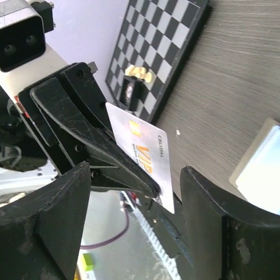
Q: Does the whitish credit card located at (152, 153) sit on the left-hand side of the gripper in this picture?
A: no
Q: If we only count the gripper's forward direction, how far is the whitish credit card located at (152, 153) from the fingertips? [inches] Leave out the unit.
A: 0.6
